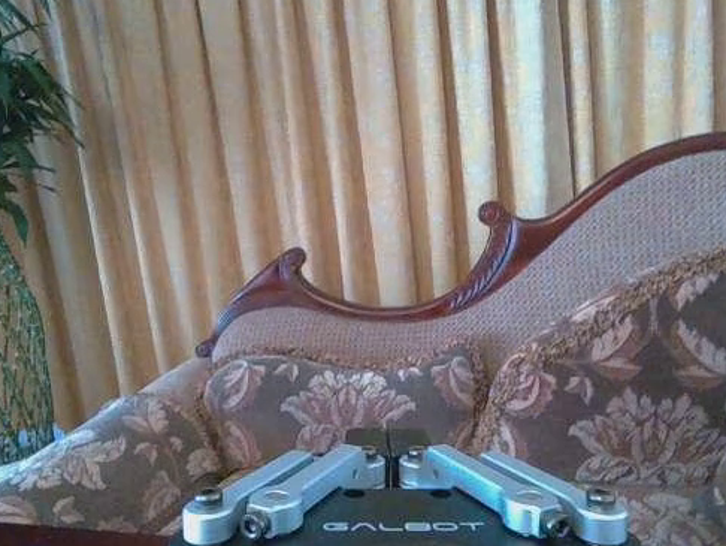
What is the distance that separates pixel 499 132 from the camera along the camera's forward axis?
6.418 feet

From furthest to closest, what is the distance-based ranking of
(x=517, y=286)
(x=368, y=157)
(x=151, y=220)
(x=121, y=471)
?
(x=151, y=220), (x=368, y=157), (x=517, y=286), (x=121, y=471)

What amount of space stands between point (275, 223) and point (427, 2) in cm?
93.8

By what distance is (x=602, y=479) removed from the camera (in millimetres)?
1143

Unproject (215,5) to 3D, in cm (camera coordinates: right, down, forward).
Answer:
(-52.9, -96.1, 213.8)

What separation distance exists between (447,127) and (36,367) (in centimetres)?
159.3

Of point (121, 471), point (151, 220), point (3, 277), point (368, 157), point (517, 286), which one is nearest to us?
point (121, 471)

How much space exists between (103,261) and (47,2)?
0.957 meters

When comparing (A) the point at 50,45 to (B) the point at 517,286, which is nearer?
(B) the point at 517,286

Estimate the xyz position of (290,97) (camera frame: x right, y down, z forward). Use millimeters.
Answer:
(-260, -626, 2127)

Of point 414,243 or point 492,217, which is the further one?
point 414,243

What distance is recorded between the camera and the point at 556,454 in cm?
120.4

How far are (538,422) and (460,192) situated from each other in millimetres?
1015

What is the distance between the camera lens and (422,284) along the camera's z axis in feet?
7.057

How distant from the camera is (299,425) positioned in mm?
1392

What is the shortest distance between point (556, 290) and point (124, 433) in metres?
1.069

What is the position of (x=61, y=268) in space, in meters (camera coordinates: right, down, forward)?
(-1.293, -0.019, 2.490)

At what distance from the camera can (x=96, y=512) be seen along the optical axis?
3.513ft

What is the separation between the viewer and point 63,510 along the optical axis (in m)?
1.023

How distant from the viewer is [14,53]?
183.3 cm

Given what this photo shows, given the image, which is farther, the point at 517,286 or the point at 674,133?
the point at 674,133

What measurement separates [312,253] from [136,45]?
103.5 centimetres

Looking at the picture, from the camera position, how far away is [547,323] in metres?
1.433
